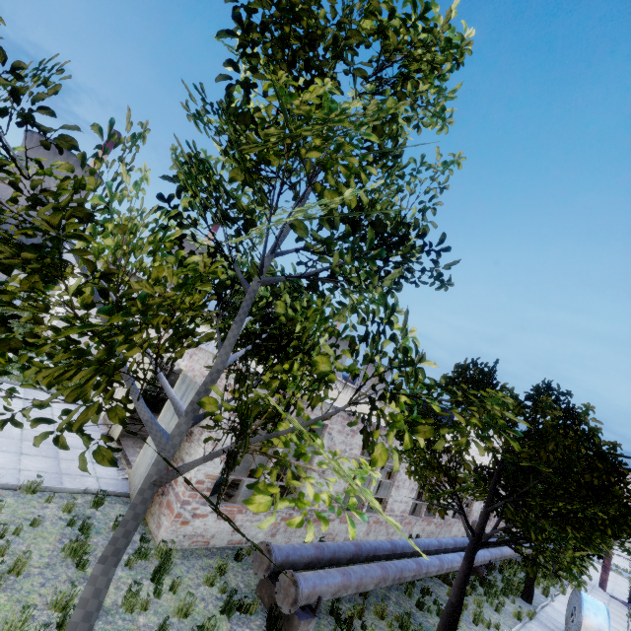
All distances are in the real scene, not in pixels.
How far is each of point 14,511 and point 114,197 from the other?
8834mm

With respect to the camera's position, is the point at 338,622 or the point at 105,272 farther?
the point at 338,622

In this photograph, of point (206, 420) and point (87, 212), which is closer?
point (87, 212)

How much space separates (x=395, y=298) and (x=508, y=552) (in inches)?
905

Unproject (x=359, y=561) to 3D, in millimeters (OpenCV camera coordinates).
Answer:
(1406, 7882, 10109)

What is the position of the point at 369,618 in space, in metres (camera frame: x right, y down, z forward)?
(1.54, 8.68, 9.03)

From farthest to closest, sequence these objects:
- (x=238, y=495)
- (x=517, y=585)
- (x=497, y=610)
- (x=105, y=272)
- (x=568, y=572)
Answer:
1. (x=517, y=585)
2. (x=497, y=610)
3. (x=238, y=495)
4. (x=568, y=572)
5. (x=105, y=272)

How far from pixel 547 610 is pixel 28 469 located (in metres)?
23.3

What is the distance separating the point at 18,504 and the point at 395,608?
1114 centimetres

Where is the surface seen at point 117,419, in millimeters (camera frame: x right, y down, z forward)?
(-2067, 1088, 3299)

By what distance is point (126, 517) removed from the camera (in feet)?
12.1

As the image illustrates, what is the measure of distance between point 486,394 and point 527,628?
1701cm

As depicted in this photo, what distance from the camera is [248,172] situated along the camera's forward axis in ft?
10.4

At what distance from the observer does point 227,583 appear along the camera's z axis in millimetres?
7594

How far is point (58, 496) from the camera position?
8.41 meters

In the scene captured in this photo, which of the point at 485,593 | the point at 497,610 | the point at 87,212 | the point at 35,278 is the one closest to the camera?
the point at 87,212

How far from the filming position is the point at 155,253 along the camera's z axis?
3455 millimetres

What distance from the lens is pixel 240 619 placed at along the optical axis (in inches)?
277

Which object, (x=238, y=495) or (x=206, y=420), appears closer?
(x=206, y=420)

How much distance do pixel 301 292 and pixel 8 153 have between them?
4.67m

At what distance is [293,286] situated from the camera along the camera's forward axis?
663 centimetres

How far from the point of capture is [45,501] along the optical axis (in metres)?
7.94

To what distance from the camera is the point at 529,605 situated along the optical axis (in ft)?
50.4
